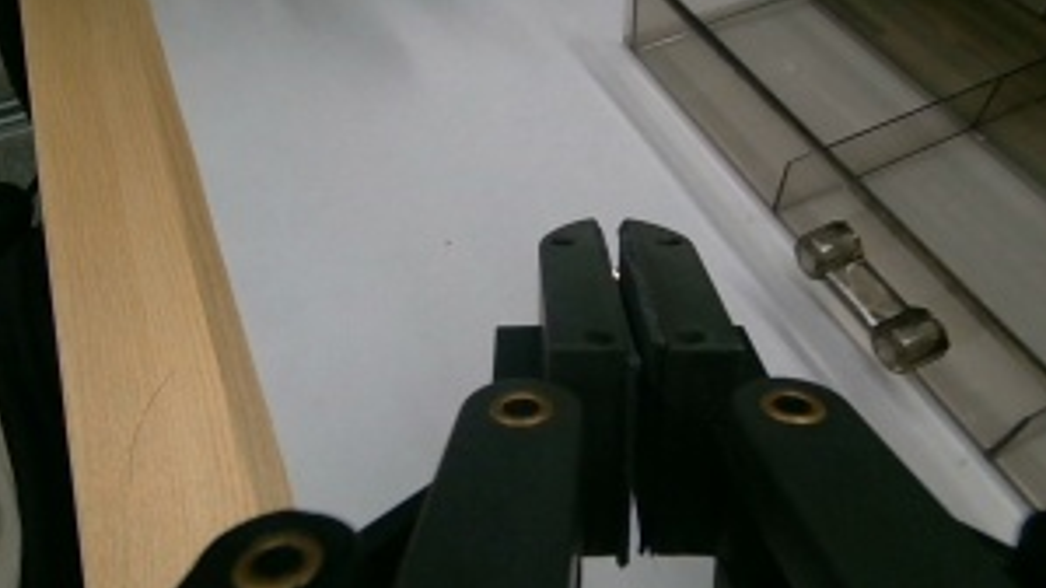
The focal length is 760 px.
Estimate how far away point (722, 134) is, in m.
0.208
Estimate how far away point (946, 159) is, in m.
0.203
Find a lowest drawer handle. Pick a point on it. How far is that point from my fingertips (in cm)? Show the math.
Where the fingertips would meet: at (604, 275), depth: about 11.2 cm
Lowest drawer handle: at (907, 334), depth: about 14.7 cm
Ahead = object depth - fingertip depth = 14.7 - 11.2 = 3.5 cm
Right of the fingertips: about 6.1 cm
Down from the fingertips: about 1.4 cm
Distance = sqrt(ahead^2 + right^2 + down^2) = sqrt(3.5^2 + 6.1^2 + 1.4^2) = 7.2 cm
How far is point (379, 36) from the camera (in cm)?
23.7
